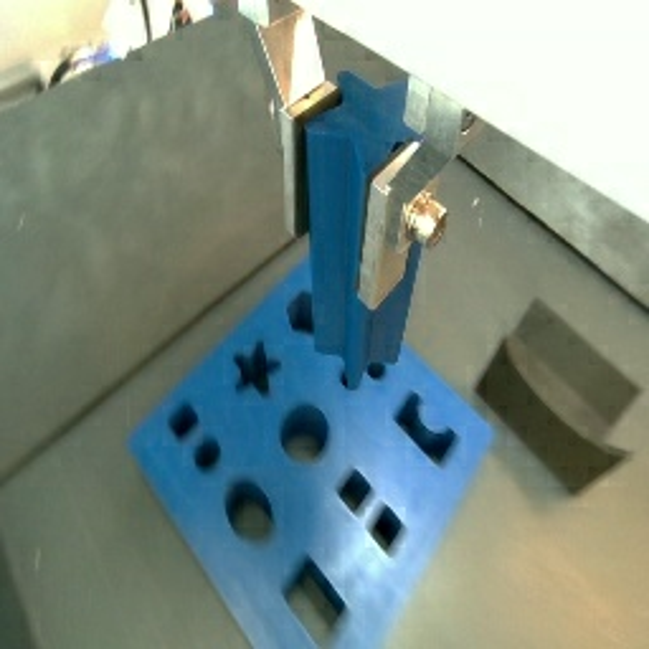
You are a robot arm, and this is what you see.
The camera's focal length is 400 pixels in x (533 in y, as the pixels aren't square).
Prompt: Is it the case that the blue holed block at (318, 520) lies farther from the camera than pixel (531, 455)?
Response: no

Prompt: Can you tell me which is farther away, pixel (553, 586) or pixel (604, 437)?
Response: pixel (604, 437)

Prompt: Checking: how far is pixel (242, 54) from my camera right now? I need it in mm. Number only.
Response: 457

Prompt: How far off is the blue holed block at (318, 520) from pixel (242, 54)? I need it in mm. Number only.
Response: 391

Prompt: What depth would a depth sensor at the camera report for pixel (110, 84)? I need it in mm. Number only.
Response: 391

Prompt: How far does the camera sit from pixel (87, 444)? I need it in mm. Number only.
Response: 392

